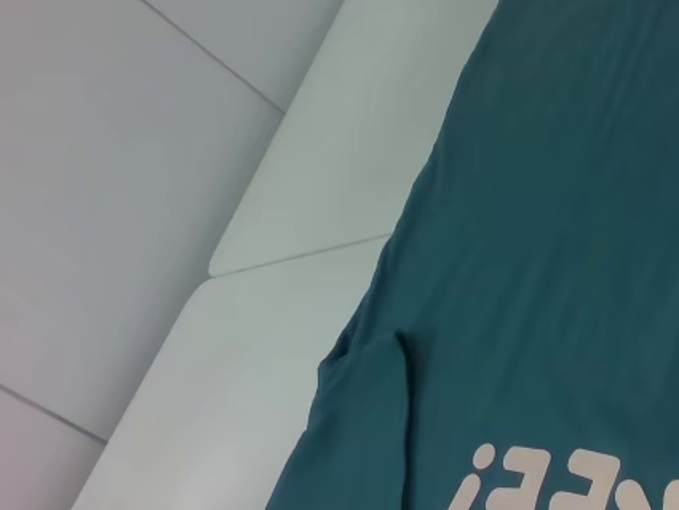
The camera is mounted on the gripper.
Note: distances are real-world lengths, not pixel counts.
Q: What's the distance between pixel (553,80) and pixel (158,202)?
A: ~497 mm.
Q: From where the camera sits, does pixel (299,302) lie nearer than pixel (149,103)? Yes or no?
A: Yes.
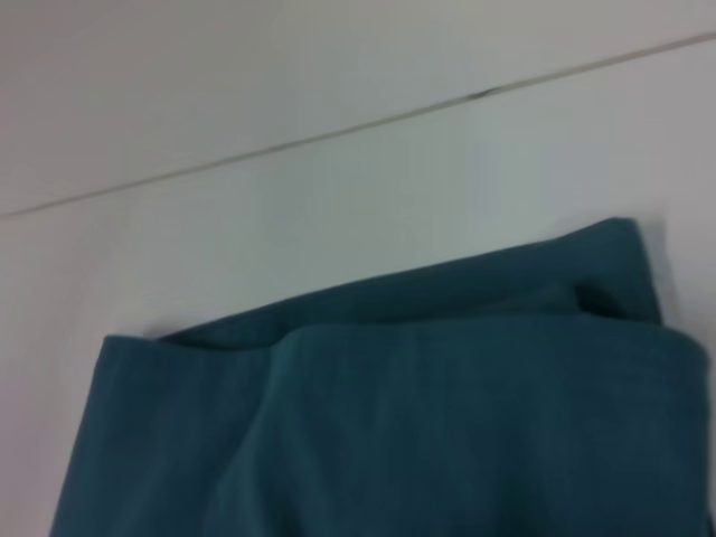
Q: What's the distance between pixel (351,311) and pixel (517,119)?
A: ~109 mm.
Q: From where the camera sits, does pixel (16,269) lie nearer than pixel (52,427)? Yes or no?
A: No.
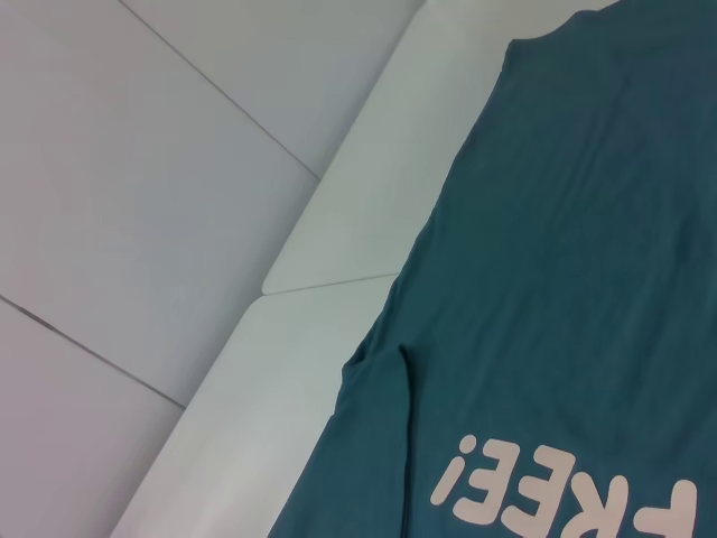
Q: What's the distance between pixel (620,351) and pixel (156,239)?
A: ~659 mm.
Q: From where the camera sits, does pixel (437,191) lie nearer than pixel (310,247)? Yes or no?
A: Yes.
